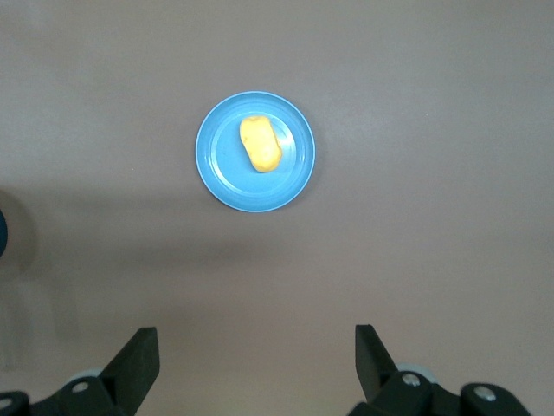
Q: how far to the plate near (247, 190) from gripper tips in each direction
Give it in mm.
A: 40 millimetres to the left, then 44 millimetres up, then 419 millimetres forward
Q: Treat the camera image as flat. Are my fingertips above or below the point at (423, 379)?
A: above
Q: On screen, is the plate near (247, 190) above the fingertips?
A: yes
